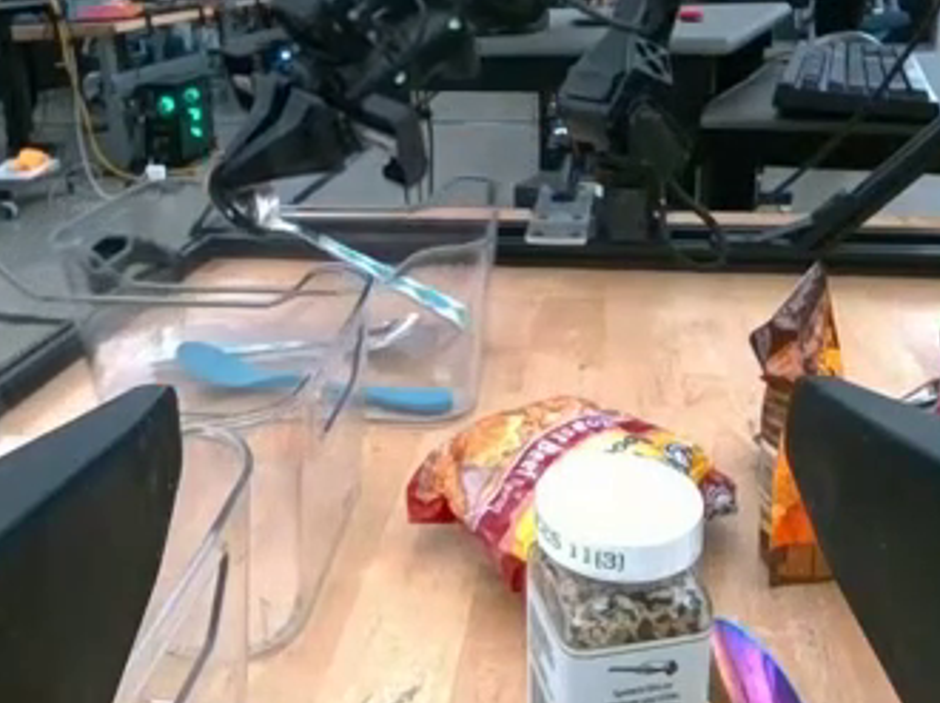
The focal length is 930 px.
Q: From the wrist camera's view, toward which side should the white-lidded jar be moved to get in line with the gripper?
A. left
B. right
A: A
Q: In this wrist-camera image, is the packet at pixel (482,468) farther from the camera than the white-lidded jar or closer to it?
A. closer
B. farther
A: B
Q: which way from the packet is the gripper in the image, left or right?
A. left
B. right
A: A
